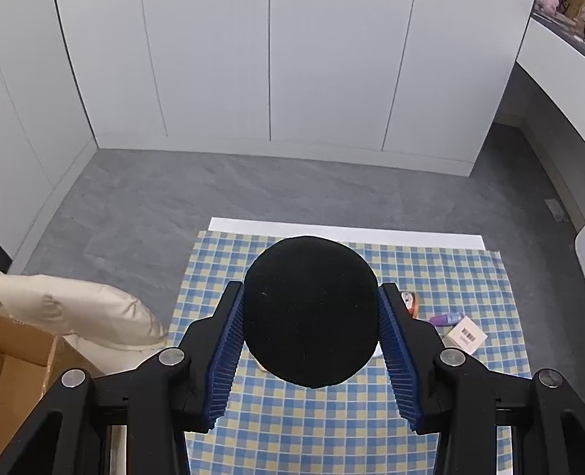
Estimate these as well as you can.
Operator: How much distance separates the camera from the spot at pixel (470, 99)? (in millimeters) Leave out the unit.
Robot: 1113
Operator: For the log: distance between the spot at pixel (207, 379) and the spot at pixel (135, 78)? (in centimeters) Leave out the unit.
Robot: 143.6
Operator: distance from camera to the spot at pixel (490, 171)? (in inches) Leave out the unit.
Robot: 57.4
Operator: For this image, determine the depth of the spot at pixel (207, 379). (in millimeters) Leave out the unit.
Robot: 78
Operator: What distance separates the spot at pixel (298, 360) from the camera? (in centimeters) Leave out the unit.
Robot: 11.6
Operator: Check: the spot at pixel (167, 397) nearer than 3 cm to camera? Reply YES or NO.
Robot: NO.
